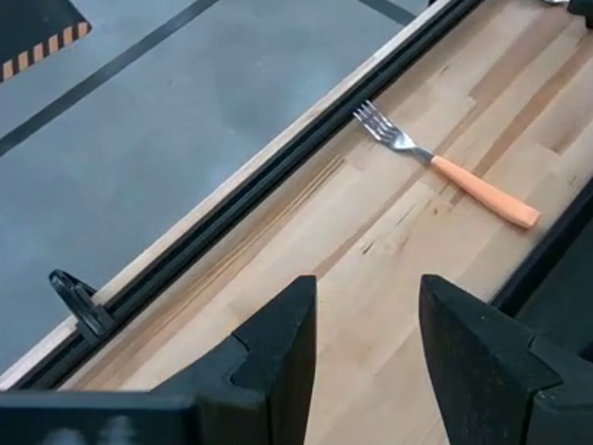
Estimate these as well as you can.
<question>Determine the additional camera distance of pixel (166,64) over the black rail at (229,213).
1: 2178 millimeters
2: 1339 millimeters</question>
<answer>2</answer>
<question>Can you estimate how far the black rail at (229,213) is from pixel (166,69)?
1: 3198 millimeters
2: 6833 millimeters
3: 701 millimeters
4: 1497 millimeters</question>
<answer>4</answer>
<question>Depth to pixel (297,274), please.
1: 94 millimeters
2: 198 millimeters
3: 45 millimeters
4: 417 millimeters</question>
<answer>4</answer>
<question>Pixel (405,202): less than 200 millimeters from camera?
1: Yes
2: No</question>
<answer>2</answer>
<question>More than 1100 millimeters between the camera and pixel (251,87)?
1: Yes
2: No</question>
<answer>1</answer>
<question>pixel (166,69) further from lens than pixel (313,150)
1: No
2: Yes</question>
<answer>2</answer>
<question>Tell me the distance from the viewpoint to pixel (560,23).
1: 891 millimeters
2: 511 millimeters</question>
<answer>2</answer>
